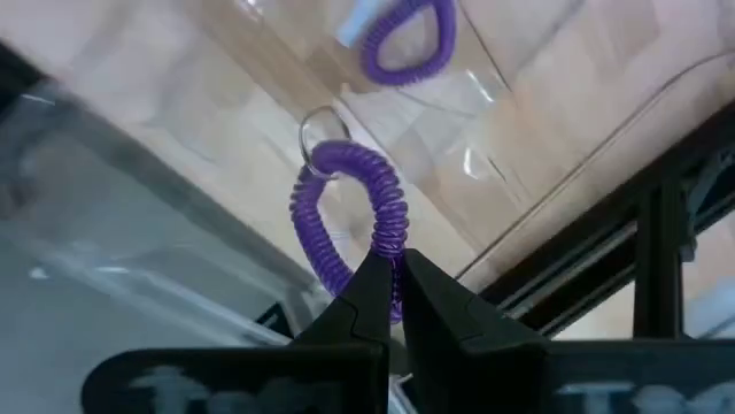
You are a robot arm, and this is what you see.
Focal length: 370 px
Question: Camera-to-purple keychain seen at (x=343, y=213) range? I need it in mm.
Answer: approx. 247 mm

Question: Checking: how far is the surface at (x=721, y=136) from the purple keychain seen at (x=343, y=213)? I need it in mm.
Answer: approx. 278 mm

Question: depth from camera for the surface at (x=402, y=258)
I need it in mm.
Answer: approx. 98 mm

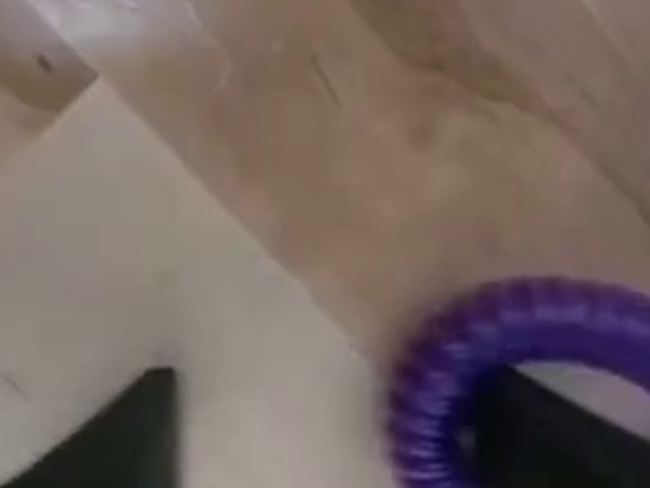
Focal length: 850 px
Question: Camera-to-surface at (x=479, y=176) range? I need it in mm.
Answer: approx. 89 mm

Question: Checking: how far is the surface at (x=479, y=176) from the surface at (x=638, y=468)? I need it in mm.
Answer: approx. 32 mm

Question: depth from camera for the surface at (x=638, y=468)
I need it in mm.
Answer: approx. 77 mm

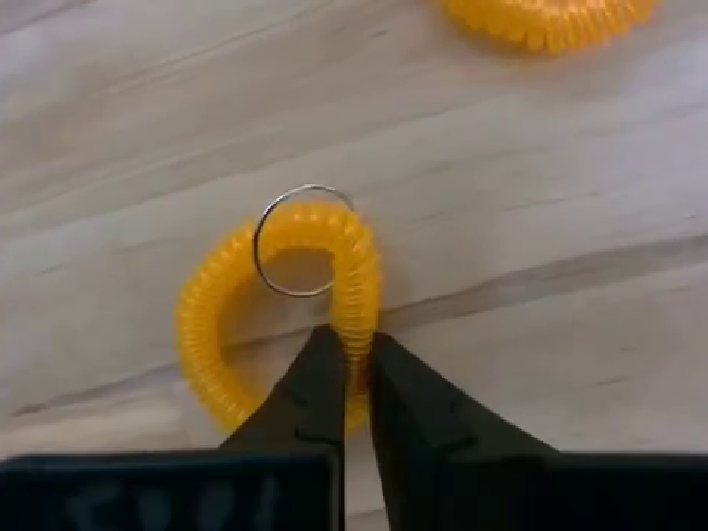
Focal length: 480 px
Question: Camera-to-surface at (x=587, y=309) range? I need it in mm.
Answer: approx. 123 mm

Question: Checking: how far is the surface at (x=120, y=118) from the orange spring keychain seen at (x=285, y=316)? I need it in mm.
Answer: approx. 68 mm

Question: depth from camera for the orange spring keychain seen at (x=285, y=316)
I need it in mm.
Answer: approx. 123 mm

